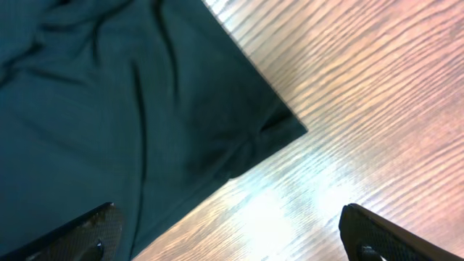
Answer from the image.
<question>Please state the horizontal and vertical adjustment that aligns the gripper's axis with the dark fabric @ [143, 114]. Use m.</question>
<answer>left by 0.096 metres and down by 0.022 metres</answer>
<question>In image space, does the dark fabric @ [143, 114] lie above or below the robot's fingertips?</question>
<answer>above</answer>
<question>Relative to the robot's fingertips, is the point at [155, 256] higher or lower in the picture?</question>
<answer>lower</answer>
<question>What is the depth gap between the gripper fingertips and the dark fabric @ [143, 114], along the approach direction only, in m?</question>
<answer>approx. 0.170 metres</answer>
